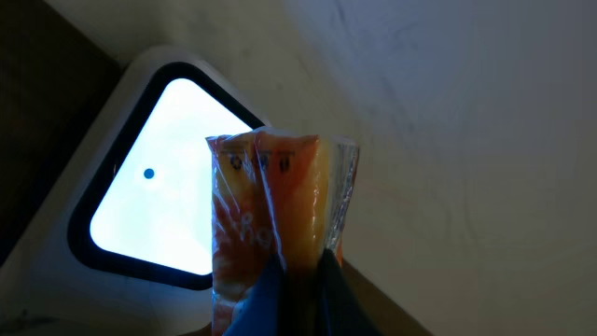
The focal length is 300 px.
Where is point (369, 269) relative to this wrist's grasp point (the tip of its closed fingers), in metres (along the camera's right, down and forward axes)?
(0.105, 0.110, 0.331)

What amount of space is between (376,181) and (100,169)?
0.213 meters

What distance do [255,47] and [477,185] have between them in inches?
8.16

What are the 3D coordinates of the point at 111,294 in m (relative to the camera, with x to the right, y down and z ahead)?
(-0.067, 0.047, 0.109)

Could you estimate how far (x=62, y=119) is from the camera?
0.163 metres

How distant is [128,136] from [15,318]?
0.223 ft

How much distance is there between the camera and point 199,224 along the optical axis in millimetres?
134

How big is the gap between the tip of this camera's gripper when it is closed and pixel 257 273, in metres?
0.012

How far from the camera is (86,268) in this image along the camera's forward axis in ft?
0.333

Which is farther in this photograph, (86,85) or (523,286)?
(523,286)

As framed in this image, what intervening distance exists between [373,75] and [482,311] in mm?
504

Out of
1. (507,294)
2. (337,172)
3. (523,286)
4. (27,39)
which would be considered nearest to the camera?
(337,172)

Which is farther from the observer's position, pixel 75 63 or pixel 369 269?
pixel 369 269

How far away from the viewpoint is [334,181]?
9.1 cm

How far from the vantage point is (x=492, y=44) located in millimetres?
157

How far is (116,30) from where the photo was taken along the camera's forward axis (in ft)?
0.593

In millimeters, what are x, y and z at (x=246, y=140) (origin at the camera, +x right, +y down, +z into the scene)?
(-14, -8, 87)

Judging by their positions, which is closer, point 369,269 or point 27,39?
point 27,39

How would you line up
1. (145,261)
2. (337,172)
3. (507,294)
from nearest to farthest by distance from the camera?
1. (337,172)
2. (145,261)
3. (507,294)

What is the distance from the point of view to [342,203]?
0.329 ft

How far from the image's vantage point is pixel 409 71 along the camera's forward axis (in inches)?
6.93

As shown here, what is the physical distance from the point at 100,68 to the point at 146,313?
0.497ft

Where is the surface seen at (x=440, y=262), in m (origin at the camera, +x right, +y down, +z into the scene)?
(0.183, 0.121, 0.380)

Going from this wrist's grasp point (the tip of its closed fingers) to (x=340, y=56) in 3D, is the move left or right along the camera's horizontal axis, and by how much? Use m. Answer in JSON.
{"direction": "right", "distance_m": 0.026}

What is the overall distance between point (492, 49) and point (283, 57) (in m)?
0.115

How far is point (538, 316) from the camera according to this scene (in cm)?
47.7

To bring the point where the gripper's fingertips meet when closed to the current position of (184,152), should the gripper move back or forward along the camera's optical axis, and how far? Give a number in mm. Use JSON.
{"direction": "forward", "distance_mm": 33}
